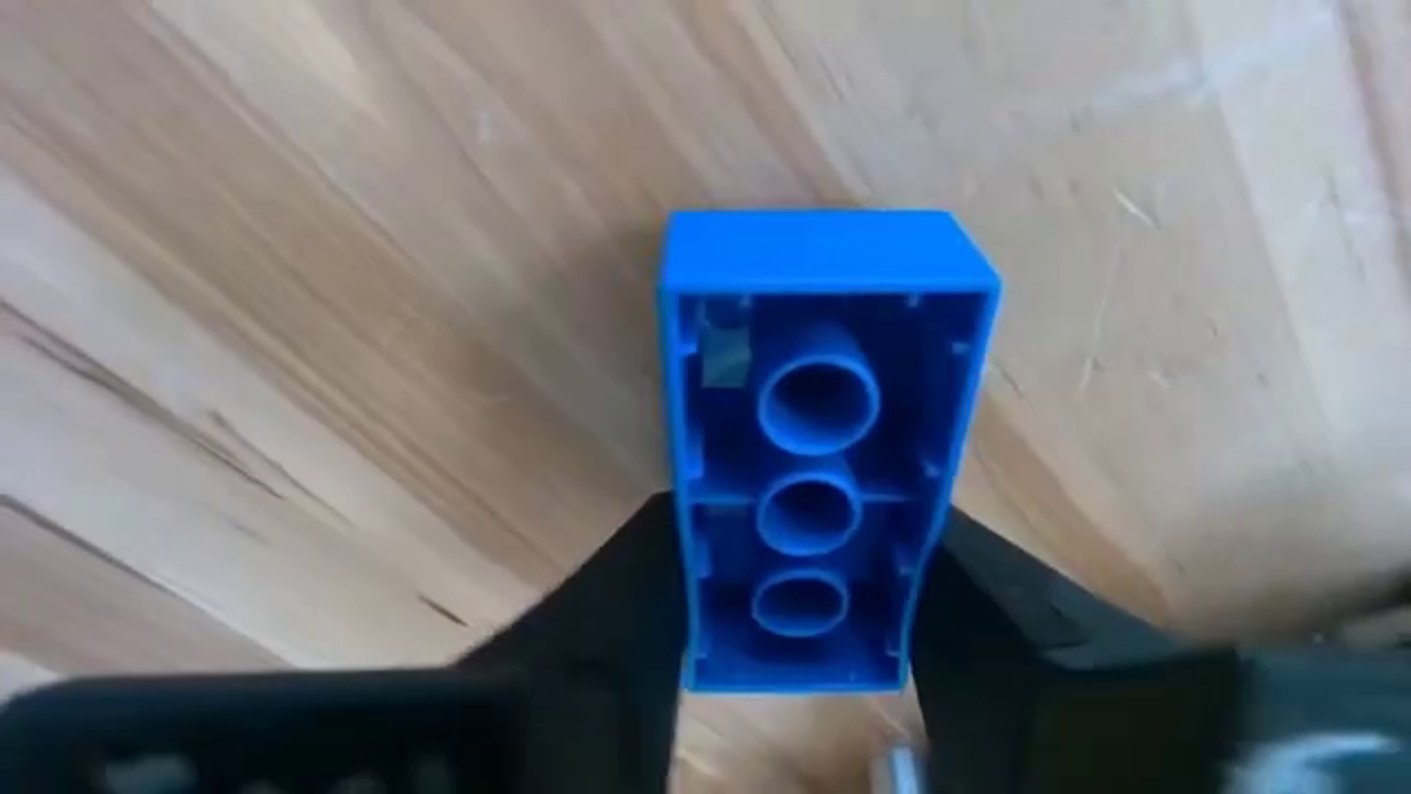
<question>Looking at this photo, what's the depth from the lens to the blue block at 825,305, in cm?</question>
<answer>7.7 cm</answer>
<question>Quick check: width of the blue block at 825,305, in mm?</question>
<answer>31 mm</answer>
